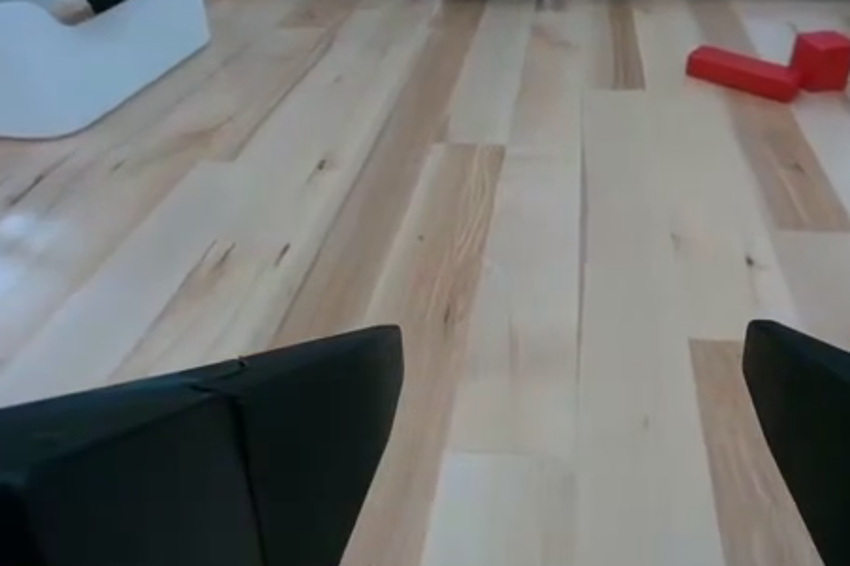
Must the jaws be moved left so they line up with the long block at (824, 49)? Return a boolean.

false

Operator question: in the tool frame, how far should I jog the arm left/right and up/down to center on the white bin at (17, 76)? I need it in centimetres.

29.5 cm left / 2.9 cm up

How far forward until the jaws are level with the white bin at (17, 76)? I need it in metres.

roughly 0.258 m

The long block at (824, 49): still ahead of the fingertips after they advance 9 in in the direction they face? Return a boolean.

true

